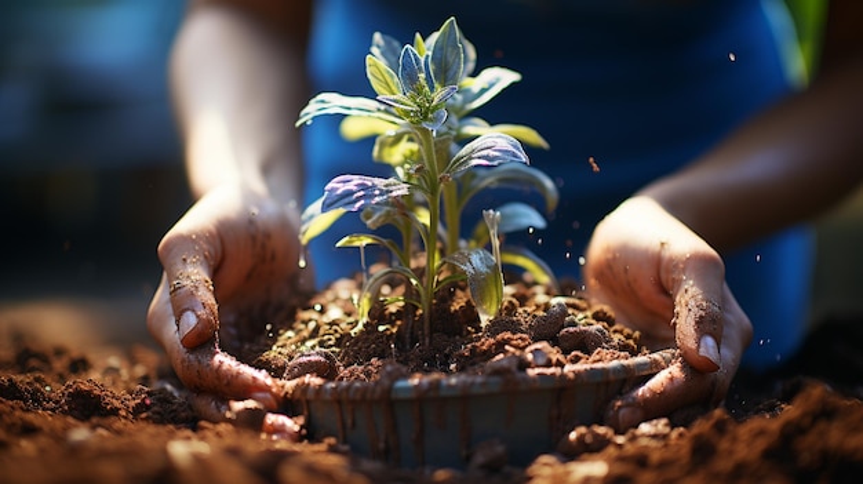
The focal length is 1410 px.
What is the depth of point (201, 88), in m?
1.066
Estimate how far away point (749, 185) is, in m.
1.057
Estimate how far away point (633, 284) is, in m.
0.832
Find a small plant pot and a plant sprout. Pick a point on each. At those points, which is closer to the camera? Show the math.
Small plant pot: pixel (468, 411), depth ≈ 71.1 cm
Plant sprout: pixel (432, 173), depth ≈ 79.5 cm
Compare the depths: 71.1 < 79.5
Closer: small plant pot
